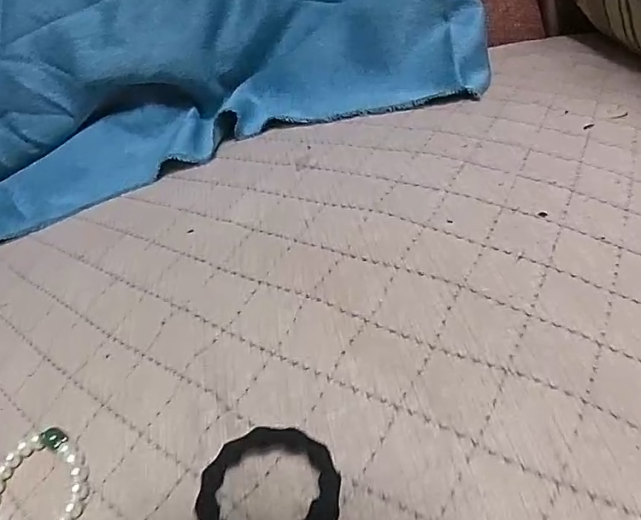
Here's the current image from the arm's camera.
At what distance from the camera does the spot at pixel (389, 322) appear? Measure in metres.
The distance between the lens and the spot at pixel (389, 322) is 0.23 m.
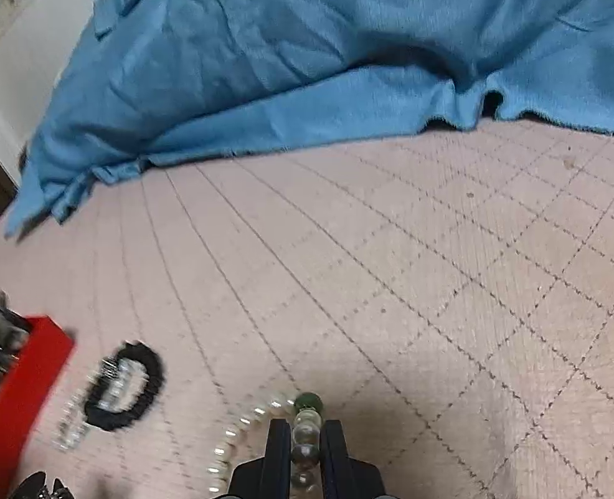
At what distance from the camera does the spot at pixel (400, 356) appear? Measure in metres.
The distance between the lens and the spot at pixel (400, 356) is 0.16 m.
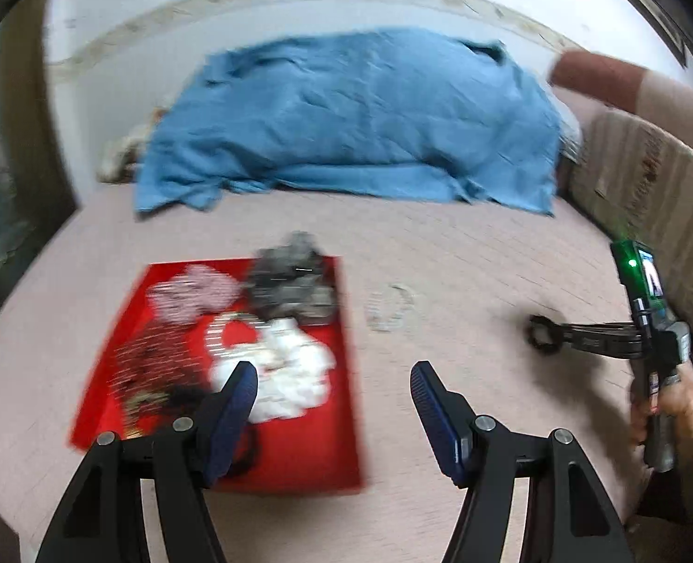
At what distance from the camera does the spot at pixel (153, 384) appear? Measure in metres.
The distance between the lens and the spot at pixel (153, 384) is 0.18 m.
